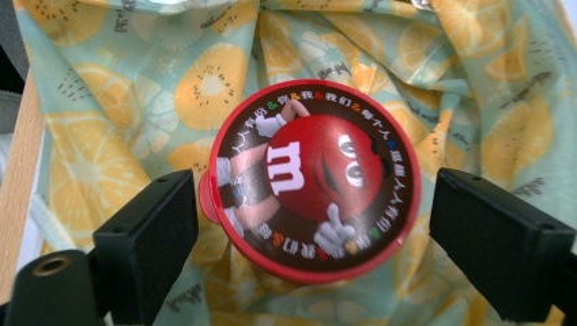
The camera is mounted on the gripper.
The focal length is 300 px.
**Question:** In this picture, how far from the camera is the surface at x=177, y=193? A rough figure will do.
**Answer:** 8 centimetres from the camera.

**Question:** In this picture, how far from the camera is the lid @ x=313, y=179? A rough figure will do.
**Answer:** 11 centimetres from the camera.

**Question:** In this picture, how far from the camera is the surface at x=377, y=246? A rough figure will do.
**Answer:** 11 centimetres from the camera.

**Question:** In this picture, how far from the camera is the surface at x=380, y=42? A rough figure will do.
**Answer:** 17 centimetres from the camera.

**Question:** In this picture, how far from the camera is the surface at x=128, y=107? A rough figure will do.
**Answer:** 15 centimetres from the camera.

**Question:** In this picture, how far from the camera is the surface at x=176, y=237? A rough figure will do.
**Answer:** 8 centimetres from the camera.

